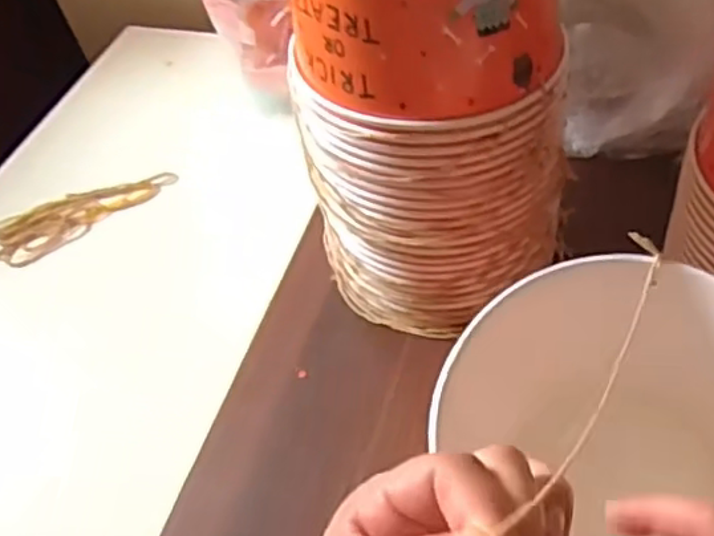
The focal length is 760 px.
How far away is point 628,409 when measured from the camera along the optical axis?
0.44 m

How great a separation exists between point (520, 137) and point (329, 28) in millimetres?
117

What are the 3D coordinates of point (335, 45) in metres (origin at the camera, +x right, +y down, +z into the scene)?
(-0.010, -0.115, 0.394)

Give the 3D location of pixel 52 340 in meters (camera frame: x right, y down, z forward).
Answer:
(-0.221, 0.053, 0.618)

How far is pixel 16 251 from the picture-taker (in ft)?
2.12

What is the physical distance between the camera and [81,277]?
63.9cm

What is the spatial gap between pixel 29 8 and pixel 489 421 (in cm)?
87.5

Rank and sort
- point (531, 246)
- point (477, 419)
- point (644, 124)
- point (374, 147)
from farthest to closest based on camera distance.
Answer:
point (644, 124) > point (531, 246) > point (374, 147) > point (477, 419)

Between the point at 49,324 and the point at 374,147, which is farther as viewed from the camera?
the point at 49,324

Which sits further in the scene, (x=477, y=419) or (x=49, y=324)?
(x=49, y=324)

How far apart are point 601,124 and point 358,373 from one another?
0.27 m

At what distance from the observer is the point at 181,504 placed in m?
0.47

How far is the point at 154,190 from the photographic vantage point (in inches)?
26.47

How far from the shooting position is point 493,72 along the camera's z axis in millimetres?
385

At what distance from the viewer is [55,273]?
0.64 meters

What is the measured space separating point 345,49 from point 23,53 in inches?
28.66

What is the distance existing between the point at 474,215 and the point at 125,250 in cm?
32.5

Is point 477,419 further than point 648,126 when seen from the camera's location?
No

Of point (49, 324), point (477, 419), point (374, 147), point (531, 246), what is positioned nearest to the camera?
point (477, 419)

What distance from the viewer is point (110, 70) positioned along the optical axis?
0.79 metres

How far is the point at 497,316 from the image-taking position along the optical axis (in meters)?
0.34

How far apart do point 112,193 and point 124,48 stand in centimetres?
20.8

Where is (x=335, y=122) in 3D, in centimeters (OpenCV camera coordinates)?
(-1.0, -8.2, 43.0)
